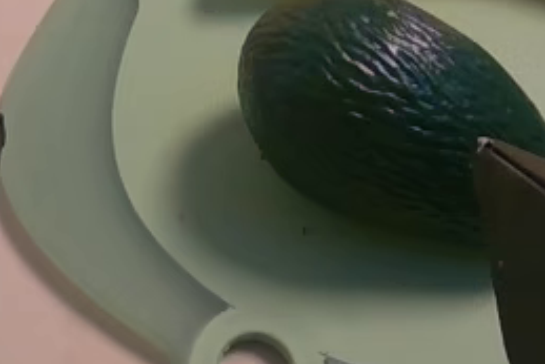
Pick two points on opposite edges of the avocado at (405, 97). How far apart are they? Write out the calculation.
True size ≈ 5.6 cm
Edges: (307, 196), (466, 37)
Apparent size = √((466 - 307)² + (196 - 37)²) = 225 px
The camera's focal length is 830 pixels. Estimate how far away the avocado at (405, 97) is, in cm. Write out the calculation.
Distance from the camera = focal length · true size / apparent size = 830 · 5.6 / 225 = 20.7 cm
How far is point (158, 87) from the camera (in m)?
0.258
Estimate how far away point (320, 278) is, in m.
0.221
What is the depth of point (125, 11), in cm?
27.6
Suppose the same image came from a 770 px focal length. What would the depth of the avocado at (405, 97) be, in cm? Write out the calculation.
Distance from the camera = focal length · true size / apparent size = 770 · 5.6 / 225 = 19.2 cm
